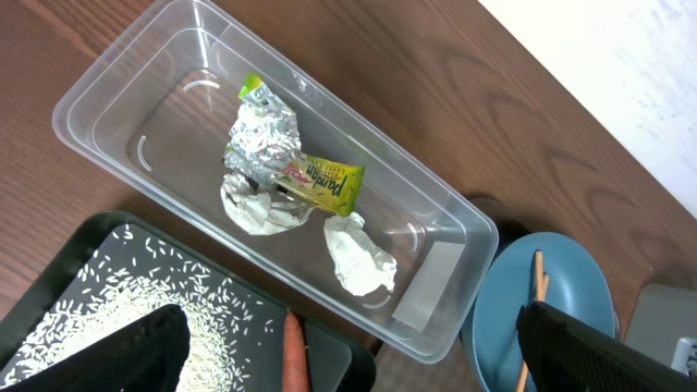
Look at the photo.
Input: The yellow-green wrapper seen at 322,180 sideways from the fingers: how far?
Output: 0.025 m left, roughly.
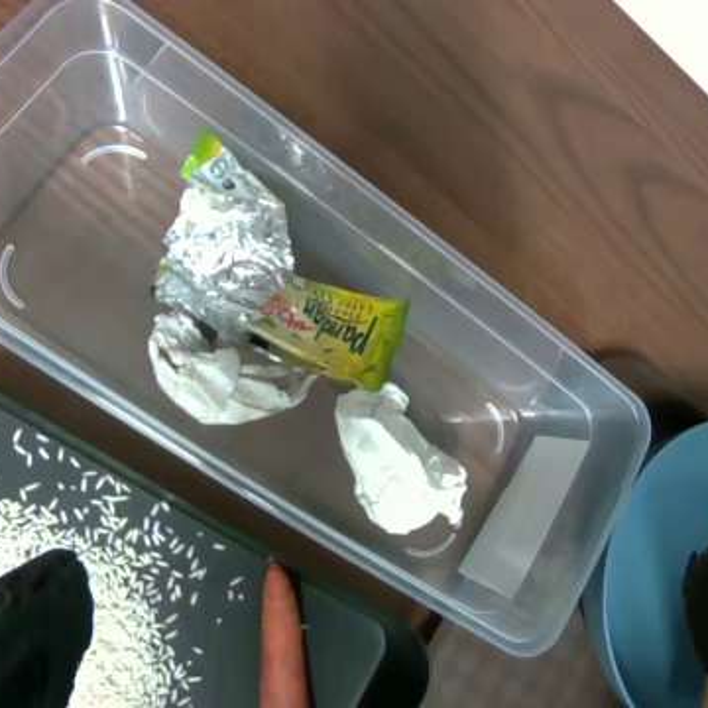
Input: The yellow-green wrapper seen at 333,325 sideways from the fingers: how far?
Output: 0.025 m left, roughly.
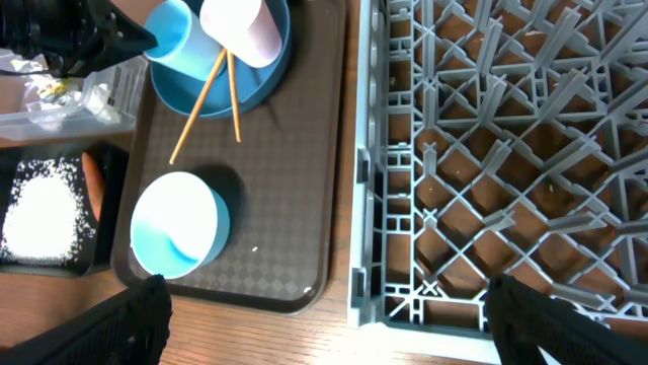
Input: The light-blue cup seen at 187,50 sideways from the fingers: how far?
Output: 0.161 m left, roughly.
